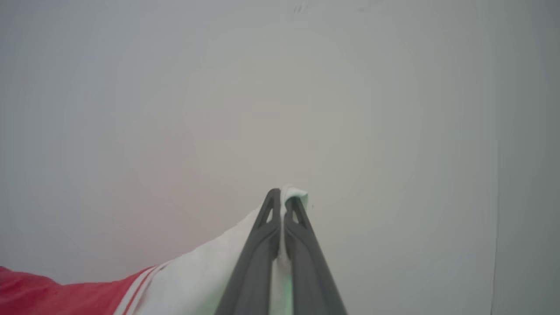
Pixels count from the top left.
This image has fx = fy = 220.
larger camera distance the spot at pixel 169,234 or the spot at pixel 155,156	The spot at pixel 155,156.
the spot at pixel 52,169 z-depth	35.2 centimeters.
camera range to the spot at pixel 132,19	38.6 centimeters.
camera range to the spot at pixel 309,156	34.4 centimeters.
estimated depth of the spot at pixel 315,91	34.7 centimeters.
